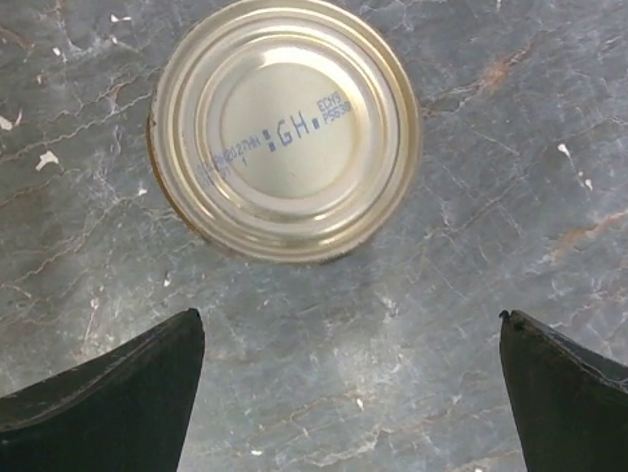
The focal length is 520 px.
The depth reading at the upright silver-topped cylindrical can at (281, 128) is 6.3 inches.
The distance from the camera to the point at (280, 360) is 10.6 inches.
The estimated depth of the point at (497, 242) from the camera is 11.0 inches.
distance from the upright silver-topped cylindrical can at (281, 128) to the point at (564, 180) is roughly 7.6 inches
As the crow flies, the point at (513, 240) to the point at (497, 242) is 0.4 inches.
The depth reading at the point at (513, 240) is 11.0 inches.
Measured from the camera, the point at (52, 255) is 10.4 inches away.
